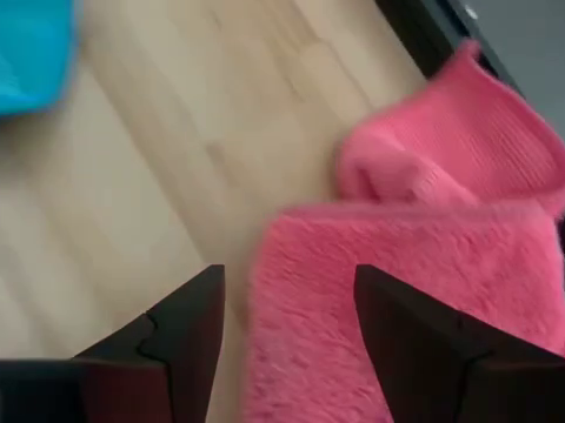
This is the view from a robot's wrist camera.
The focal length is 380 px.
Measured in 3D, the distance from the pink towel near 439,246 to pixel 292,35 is 105 mm.
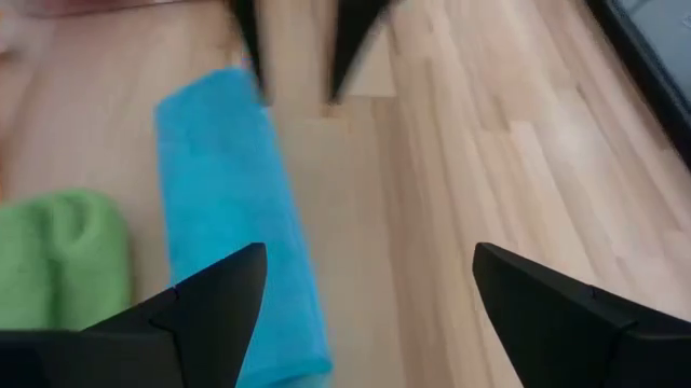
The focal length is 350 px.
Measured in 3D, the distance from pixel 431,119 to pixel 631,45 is 246 mm.
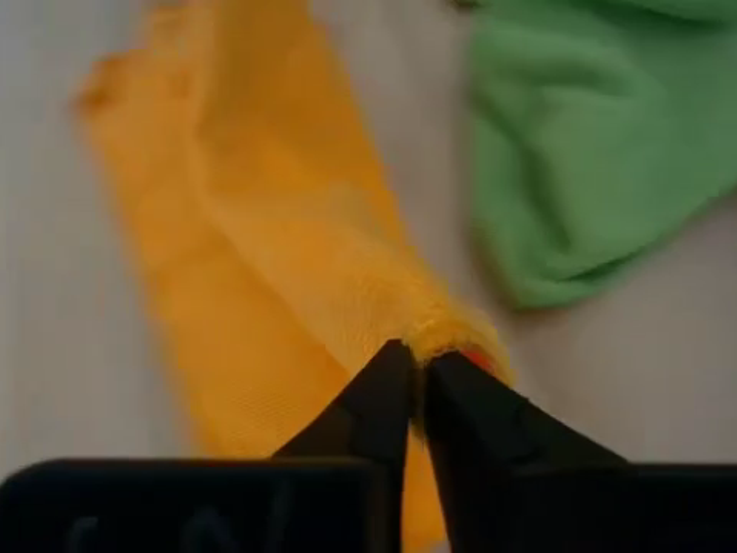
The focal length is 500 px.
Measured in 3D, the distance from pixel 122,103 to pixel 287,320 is 169 mm.
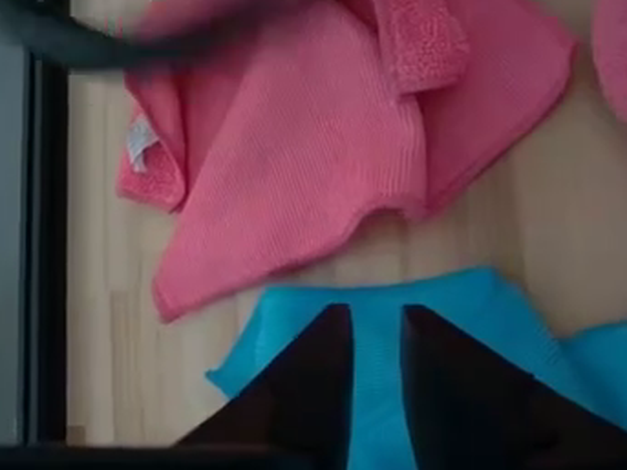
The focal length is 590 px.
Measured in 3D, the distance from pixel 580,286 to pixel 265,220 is 136 mm.
